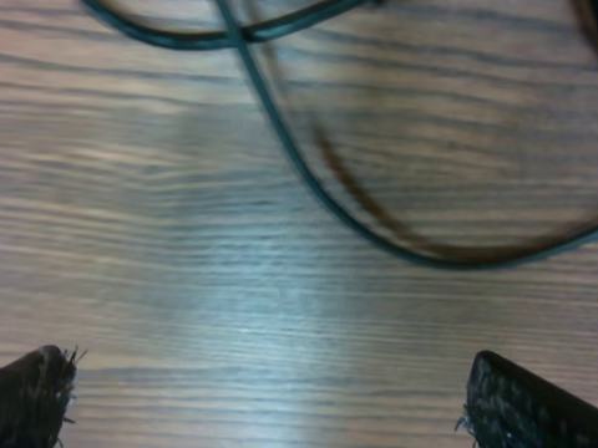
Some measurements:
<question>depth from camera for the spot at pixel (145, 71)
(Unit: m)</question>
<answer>approx. 0.118 m</answer>
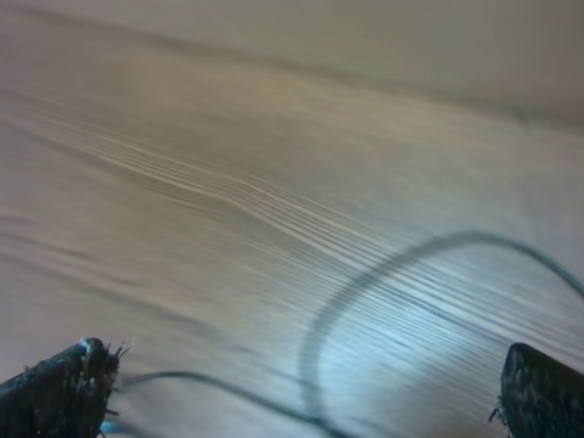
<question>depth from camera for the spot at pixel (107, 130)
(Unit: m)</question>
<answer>approx. 0.475 m</answer>
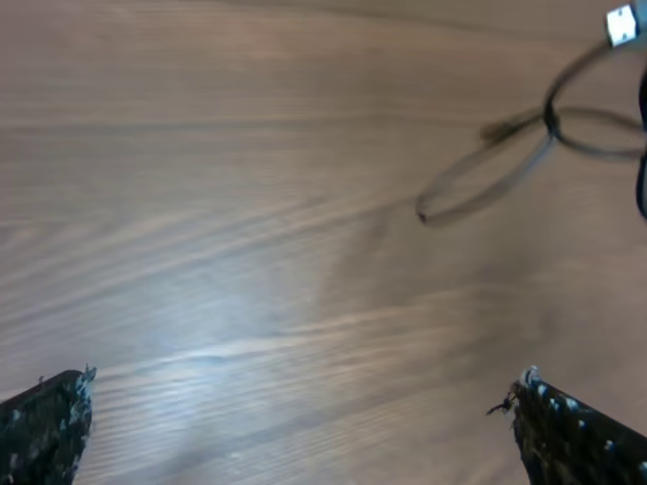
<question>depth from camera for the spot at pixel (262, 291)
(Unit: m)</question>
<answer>approx. 0.384 m</answer>
